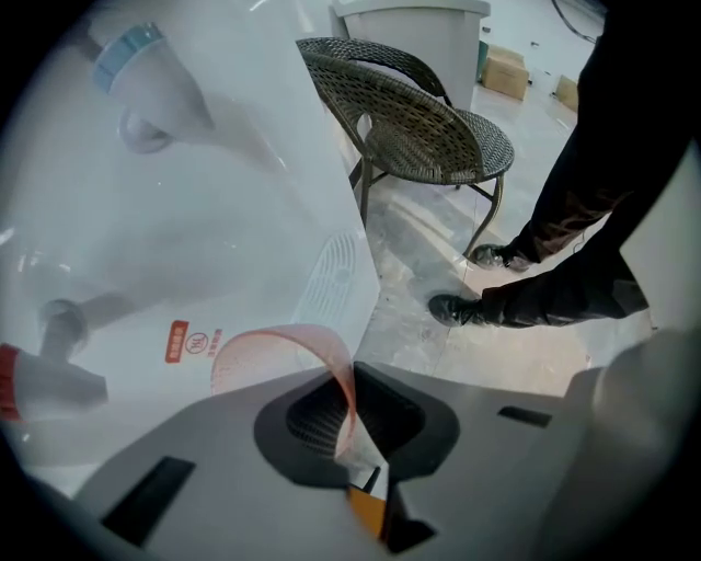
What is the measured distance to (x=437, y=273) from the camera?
2.027 feet

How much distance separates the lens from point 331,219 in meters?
0.192

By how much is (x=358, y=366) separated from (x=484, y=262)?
69.5 cm

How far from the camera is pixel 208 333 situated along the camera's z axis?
0.343 ft

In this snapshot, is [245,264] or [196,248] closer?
[196,248]

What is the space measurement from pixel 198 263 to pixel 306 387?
0.103m

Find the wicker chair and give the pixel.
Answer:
[416,121]

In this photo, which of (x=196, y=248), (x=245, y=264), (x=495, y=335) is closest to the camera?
(x=196, y=248)

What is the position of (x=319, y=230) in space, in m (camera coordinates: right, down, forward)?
(-0.037, -0.060, 0.192)

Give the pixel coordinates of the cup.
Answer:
(274, 351)

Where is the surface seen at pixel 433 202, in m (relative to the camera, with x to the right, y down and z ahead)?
(0.398, -0.377, 0.705)

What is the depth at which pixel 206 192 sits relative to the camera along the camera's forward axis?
7.6 centimetres

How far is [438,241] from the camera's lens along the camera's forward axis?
0.650 meters

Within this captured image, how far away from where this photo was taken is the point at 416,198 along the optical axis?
0.727 meters

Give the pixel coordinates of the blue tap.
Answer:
(131, 61)

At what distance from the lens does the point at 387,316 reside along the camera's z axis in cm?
62.6

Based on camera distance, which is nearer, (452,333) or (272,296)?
(272,296)

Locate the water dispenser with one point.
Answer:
(197, 219)

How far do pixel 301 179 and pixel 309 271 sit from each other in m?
0.108

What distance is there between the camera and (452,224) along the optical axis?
65.5 cm

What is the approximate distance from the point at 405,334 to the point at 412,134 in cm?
59.4

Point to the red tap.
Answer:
[27,384]
